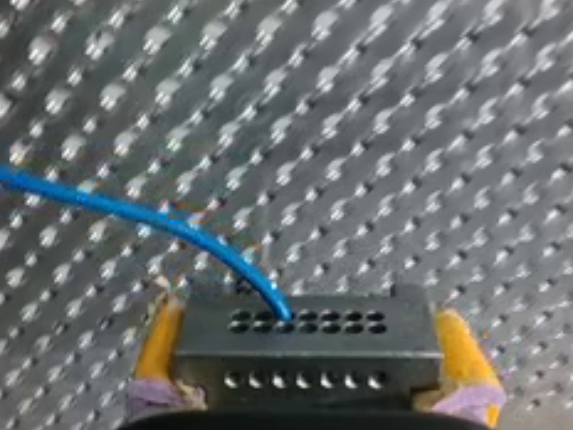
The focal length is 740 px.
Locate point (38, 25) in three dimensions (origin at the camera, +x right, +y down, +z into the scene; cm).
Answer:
(-8.6, -6.5, 25.9)

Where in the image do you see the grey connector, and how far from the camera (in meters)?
[305, 332], 0.127 meters

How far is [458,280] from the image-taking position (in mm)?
327

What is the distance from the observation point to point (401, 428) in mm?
85

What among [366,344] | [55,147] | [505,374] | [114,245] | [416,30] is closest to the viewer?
[366,344]

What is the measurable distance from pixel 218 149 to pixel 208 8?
0.055m

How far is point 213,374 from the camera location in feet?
0.396

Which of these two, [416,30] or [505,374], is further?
[505,374]

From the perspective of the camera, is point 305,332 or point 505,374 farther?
point 505,374

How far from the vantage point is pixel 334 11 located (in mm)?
259

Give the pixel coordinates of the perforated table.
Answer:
(537, 87)

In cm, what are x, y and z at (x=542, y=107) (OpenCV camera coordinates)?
(9.7, -4.1, 28.2)

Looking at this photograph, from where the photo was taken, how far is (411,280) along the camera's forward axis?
0.327 m

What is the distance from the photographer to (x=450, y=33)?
264 millimetres

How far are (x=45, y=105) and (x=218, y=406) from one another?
186 millimetres

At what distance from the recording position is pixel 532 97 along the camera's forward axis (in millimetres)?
279

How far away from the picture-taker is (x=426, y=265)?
32.2 cm

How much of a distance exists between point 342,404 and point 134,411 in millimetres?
34
